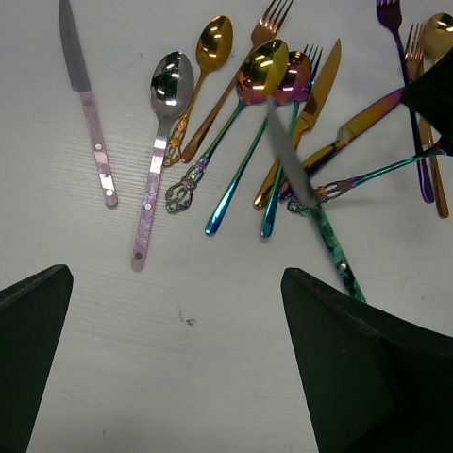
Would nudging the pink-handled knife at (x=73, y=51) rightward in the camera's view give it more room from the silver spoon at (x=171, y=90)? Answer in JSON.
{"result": "no"}
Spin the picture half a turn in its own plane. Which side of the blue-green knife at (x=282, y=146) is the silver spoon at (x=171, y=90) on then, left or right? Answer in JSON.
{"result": "right"}
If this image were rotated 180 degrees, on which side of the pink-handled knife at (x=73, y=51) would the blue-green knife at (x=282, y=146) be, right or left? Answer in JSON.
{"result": "left"}
